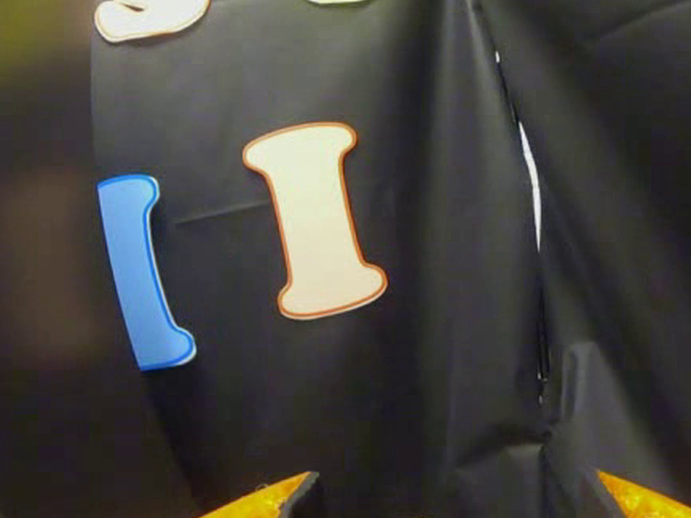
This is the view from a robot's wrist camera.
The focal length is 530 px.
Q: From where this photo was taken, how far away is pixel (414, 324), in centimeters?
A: Estimated at 81.1 centimeters.
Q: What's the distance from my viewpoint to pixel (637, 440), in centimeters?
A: The depth is 64.4 centimeters.
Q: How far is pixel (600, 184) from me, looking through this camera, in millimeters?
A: The depth is 595 millimeters.
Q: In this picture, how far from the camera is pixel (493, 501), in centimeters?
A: That's 79.7 centimeters.
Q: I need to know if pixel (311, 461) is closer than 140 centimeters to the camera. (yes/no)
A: yes
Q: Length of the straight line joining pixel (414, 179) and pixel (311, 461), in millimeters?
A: I'd say 547 millimeters.
